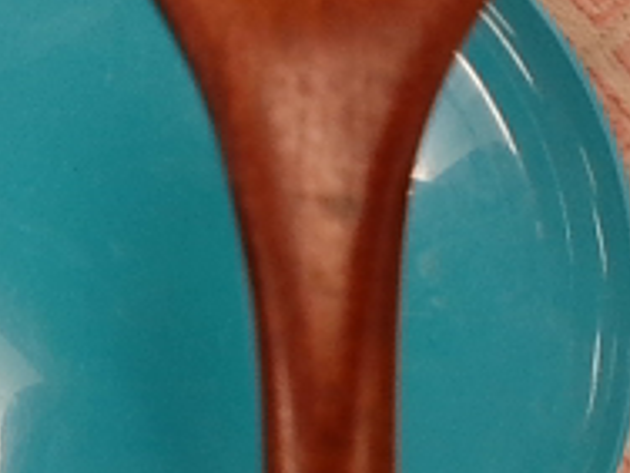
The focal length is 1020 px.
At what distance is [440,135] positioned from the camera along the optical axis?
0.631 feet

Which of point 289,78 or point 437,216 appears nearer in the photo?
point 289,78

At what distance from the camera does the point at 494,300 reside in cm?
18.7

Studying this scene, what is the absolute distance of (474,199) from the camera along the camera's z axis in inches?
7.48

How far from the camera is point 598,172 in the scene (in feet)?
0.610

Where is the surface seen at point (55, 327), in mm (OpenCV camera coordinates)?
(-47, 16, 184)

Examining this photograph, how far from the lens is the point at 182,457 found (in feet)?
0.598

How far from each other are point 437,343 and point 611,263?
1.32 inches

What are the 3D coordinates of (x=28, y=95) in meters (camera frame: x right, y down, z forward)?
(-0.053, -0.026, 0.188)

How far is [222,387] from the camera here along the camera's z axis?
0.603 feet

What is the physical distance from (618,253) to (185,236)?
77 mm

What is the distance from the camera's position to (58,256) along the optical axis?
0.185m

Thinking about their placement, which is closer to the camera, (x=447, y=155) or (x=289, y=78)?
(x=289, y=78)

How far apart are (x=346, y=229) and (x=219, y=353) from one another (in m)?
0.111

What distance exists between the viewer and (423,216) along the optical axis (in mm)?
190

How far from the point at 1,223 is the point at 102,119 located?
0.087 ft

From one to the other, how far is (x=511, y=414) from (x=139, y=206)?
0.252 ft

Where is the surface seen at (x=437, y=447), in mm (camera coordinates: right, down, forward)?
(22, 38, 184)

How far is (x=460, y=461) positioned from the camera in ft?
0.604
